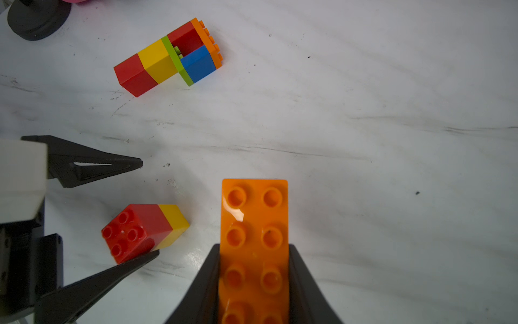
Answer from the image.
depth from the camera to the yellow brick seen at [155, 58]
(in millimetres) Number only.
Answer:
244
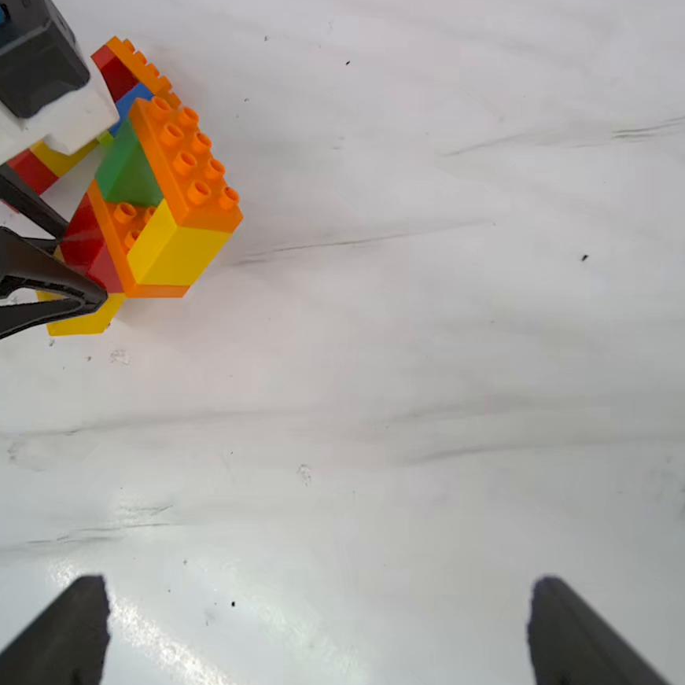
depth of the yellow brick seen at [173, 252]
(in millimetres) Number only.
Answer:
237
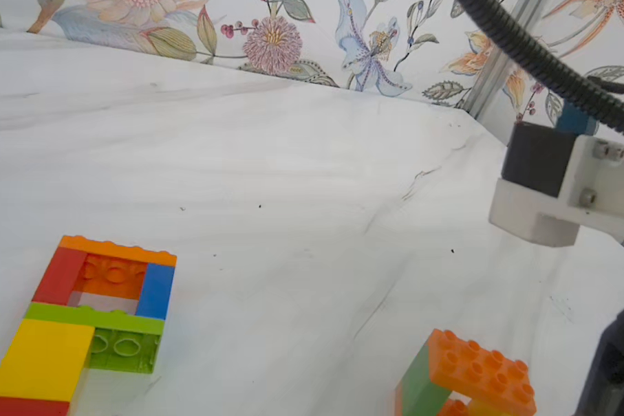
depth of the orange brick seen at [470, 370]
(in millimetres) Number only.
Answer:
261
